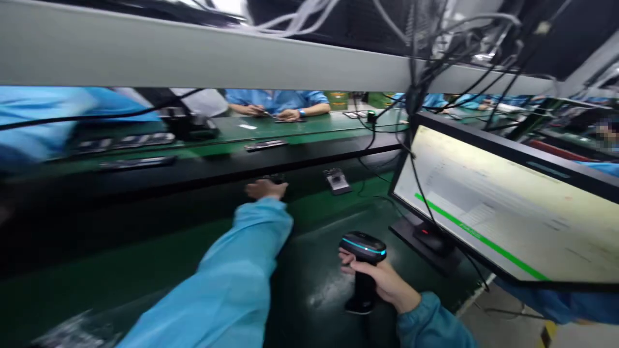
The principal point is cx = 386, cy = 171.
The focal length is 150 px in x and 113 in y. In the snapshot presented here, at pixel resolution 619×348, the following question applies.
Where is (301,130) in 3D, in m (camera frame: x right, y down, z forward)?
(-0.471, -0.304, 0.844)

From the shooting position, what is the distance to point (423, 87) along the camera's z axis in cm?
21.8

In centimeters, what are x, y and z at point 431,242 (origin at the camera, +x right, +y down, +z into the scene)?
(11.9, 24.9, 39.9)

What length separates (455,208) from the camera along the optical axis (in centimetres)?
29.6

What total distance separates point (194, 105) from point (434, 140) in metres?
1.588

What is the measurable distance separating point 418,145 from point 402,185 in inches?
6.38

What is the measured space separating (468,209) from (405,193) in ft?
0.507

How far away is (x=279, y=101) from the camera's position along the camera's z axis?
987mm

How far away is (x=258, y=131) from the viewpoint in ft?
2.589

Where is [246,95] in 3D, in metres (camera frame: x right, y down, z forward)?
(-0.866, -0.632, 0.943)

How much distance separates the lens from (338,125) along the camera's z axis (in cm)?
113.0

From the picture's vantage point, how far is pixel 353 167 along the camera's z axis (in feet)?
2.045

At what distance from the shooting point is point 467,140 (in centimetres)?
20.1

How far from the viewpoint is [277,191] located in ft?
1.449

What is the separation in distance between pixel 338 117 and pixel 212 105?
0.861 m

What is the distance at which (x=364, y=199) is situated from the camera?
19.96 inches
